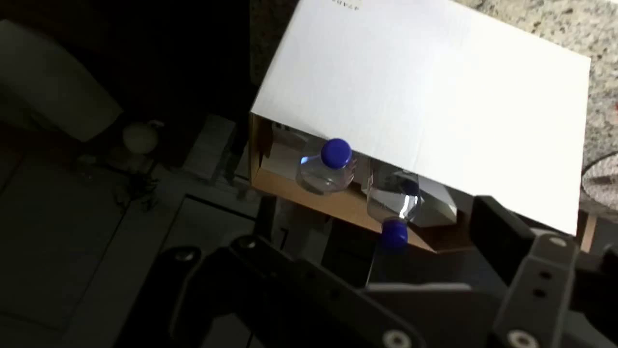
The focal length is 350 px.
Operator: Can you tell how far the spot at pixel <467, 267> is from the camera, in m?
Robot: It's 1.219 m away.
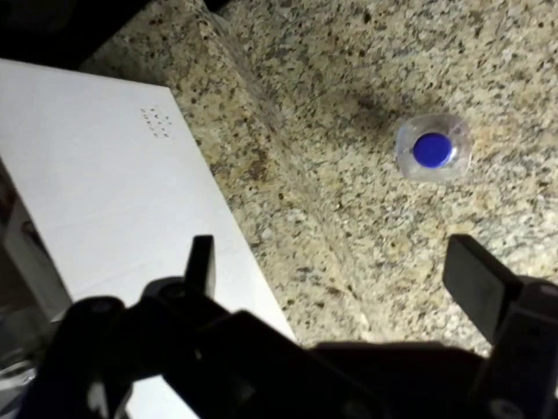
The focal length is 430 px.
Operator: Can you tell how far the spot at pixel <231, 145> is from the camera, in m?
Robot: It's 0.489 m away.
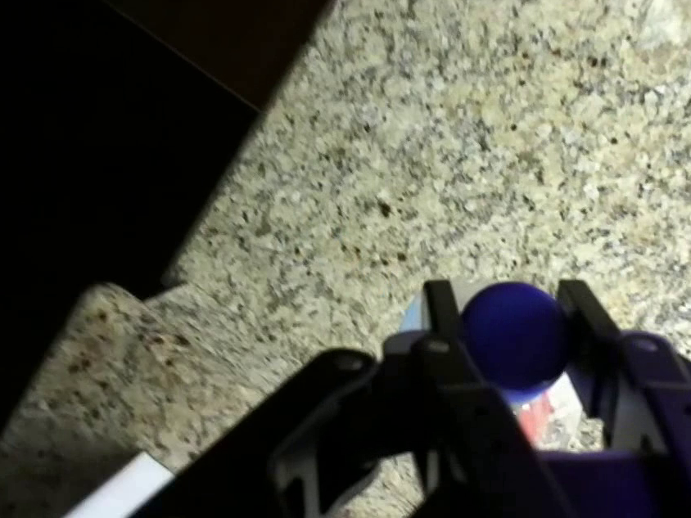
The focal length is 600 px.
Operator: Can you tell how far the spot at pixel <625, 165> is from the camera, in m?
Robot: It's 0.432 m away.
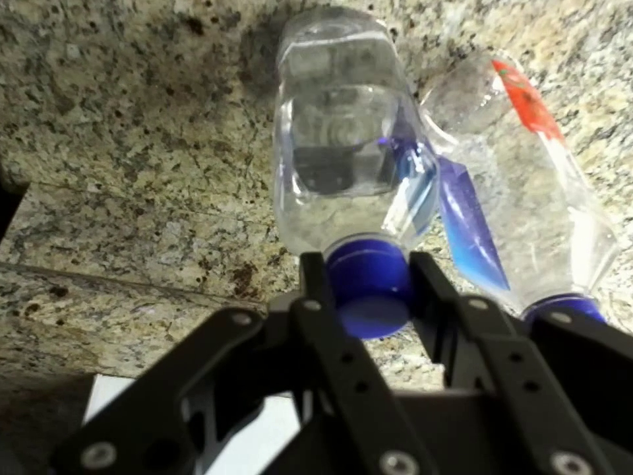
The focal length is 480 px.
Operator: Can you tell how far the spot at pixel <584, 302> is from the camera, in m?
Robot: It's 0.202 m away.
